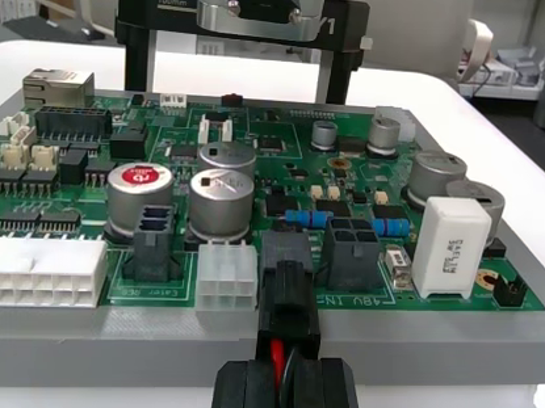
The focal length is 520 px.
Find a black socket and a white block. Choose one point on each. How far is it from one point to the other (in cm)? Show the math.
Black socket: pixel (288, 251), depth ≈ 13.0 cm
White block: pixel (448, 243), depth ≈ 12.9 cm
Offset in the image plane ≈ 4.0 cm
Depth offset = 13.0 - 12.9 = 0.1 cm
Straight-line distance = sqrt(offset in the image plane^2 + depth offset^2) = sqrt(4.0^2 + 0.1^2) = 4.0 cm
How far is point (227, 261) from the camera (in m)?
0.13
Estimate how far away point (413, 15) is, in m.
1.82
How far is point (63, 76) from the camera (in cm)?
22.8
